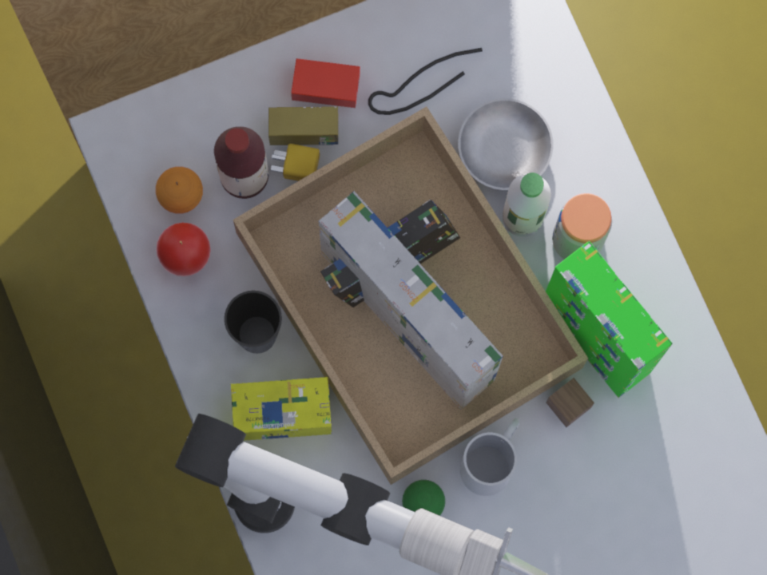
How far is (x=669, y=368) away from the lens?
288.7cm

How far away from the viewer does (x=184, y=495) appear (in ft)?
11.557

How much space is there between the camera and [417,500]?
9.160 ft

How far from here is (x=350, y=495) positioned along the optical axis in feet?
8.242

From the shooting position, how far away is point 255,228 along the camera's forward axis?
2917 mm

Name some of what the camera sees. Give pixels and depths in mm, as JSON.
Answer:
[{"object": "jar", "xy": [582, 224], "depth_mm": 2800}]

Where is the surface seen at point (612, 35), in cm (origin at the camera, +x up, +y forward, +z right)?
(43.0, 369.5, 39.1)

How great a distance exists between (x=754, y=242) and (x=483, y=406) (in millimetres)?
924

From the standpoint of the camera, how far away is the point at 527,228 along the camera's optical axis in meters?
2.880

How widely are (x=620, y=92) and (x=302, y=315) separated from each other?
100.1 centimetres

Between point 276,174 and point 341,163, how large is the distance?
0.116m

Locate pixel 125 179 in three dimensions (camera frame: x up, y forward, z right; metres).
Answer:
(0.147, 2.936, -0.350)

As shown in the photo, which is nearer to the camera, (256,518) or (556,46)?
(256,518)

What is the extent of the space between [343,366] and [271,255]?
0.591 feet

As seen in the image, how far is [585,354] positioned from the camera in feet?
9.233

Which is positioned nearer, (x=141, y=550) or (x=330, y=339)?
(x=330, y=339)

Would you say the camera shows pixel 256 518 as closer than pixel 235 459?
No

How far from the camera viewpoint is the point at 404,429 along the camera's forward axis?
2.864 m
